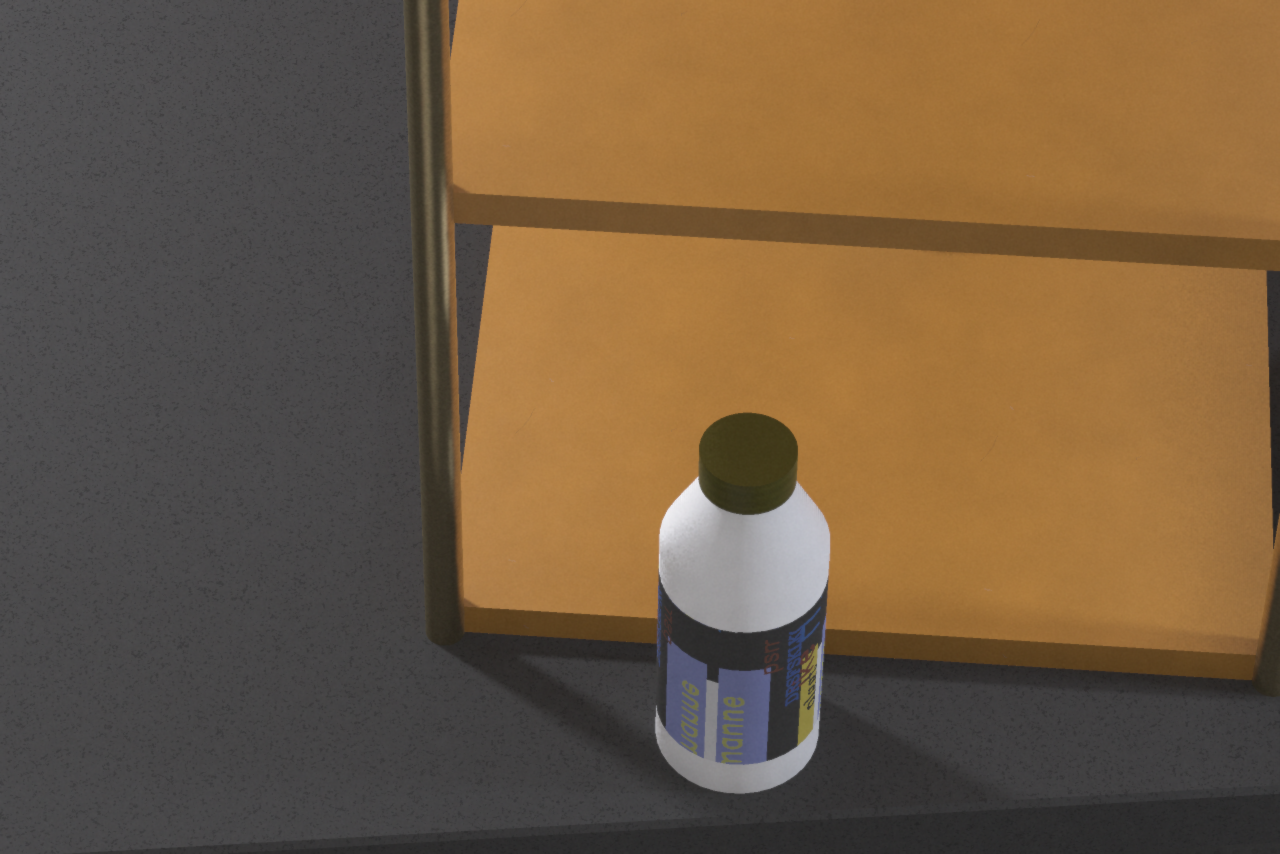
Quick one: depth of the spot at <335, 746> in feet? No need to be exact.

5 feet

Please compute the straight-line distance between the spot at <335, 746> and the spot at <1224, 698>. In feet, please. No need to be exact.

1 foot

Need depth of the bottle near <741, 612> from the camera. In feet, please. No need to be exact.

5 feet

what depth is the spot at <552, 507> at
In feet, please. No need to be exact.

5 feet

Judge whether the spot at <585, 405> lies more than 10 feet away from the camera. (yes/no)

No

